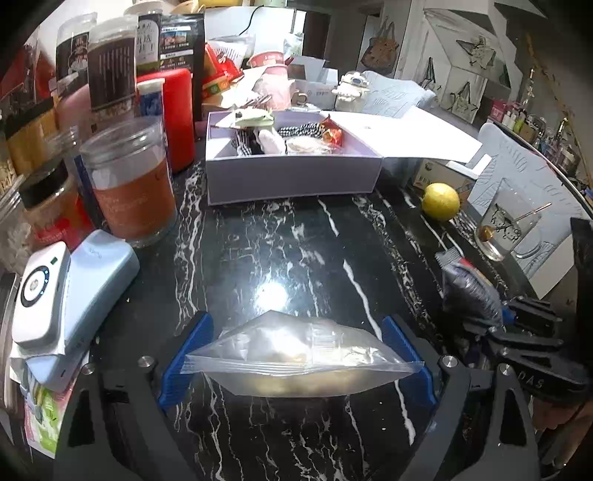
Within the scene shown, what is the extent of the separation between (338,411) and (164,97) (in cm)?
36.2

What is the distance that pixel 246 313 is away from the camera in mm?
167

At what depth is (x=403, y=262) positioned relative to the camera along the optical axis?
22.6 centimetres

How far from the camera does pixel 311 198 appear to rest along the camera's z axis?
0.28 m

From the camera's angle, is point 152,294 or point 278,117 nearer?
point 152,294

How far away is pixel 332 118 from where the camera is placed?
0.37 metres

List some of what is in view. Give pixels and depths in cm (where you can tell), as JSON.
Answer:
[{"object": "bright overhead light", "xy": [272, 295], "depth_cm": 18.1}, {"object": "white house-shaped cabinet", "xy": [456, 56]}, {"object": "black marble tabletop", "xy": [282, 259], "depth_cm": 20.8}]

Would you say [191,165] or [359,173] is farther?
[191,165]

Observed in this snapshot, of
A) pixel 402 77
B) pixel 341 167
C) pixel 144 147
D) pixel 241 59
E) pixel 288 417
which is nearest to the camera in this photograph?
pixel 288 417

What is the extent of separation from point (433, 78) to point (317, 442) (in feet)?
8.33

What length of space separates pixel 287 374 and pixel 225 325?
0.327 ft

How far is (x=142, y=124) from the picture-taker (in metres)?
0.15

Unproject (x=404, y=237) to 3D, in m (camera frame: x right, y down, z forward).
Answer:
(0.134, -0.015, 0.255)

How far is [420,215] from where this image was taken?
0.972 ft

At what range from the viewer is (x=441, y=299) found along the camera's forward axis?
0.20m

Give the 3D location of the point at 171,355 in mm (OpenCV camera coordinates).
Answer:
(-48, 41, 72)

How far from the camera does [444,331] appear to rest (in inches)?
6.76

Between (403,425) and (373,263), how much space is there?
0.15 m
